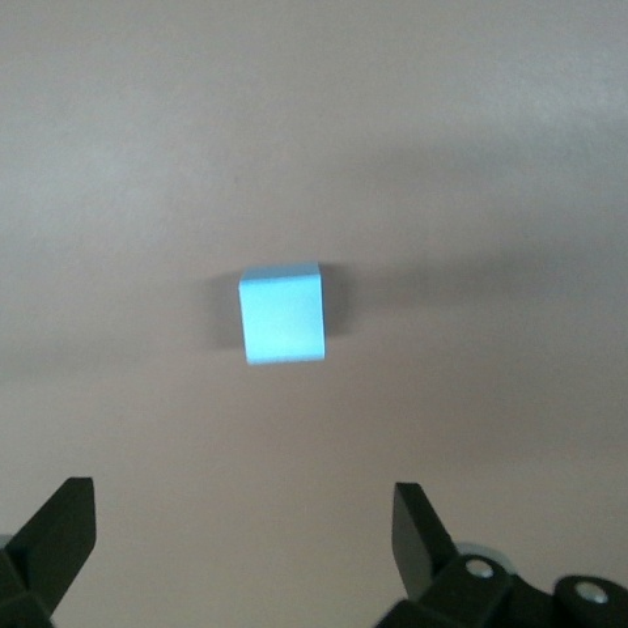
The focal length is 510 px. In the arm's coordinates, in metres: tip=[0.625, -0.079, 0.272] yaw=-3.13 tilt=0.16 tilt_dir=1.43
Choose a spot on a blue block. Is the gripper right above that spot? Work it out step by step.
Blue block: pixel (281, 313)
Going straight down, the gripper lands at: (268, 333)
Error right in the picture ≈ 0.010 m
Error up in the picture ≈ 0.015 m
Picture right, in the arm's axes = (cos(yaw), sin(yaw)) = (cos(-3.13), sin(-3.13)) = (-1.000, -0.012)
Picture up, in the arm's axes = (-sin(yaw), cos(yaw)) = (0.012, -1.000)
Move = error right × picture right + error up × picture up = 0.010 × (-1.000, -0.012) + 0.015 × (0.012, -1.000) = (-0.010, -0.015) m
New position = tip + move = (0.625, -0.079) + (-0.010, -0.015) = (0.615, -0.094) m
Length of the move = √((-0.010)² + (-0.015)²) = 0.018 m
Lined up (within 0.02 m)? 0.018 < 0.02, so yes
